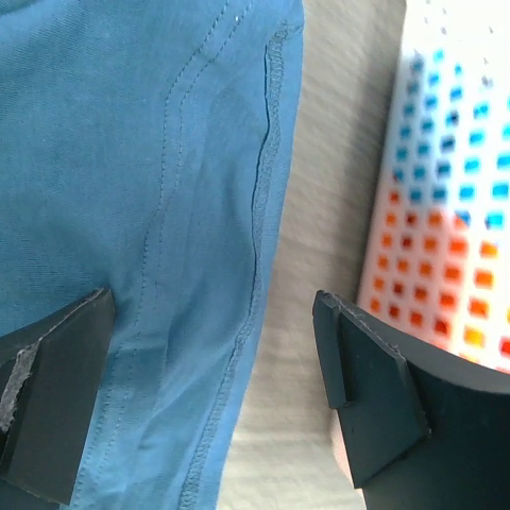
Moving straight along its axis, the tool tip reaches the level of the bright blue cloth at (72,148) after 3.4 centimetres.
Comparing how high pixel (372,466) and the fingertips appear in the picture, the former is lower.
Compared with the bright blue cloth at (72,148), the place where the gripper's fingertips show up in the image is lower.
